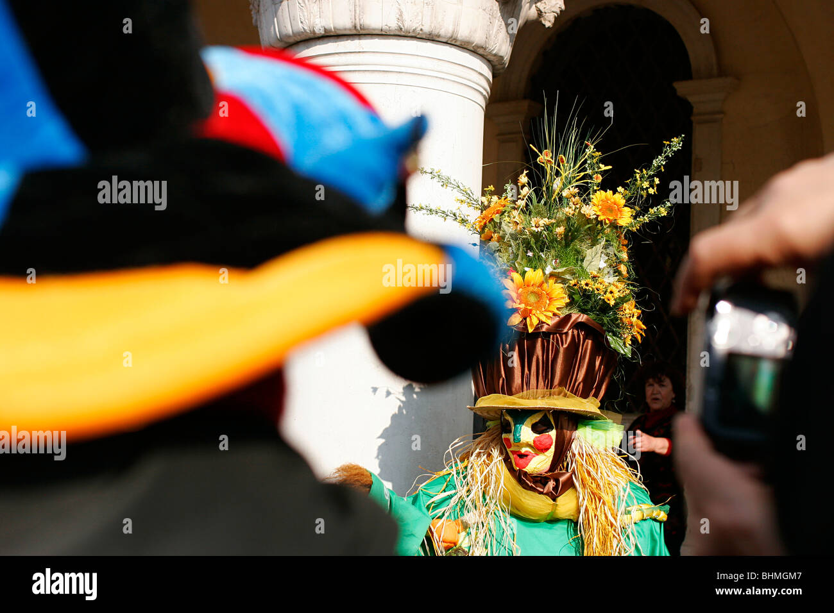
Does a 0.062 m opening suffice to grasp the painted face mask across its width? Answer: Nope.
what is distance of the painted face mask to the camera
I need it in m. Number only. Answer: 3.83
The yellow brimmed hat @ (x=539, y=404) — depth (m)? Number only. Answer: 3.77
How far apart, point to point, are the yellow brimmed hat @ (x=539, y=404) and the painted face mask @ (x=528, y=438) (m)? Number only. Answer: 0.13
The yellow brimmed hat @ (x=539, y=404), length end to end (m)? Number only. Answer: 0.38
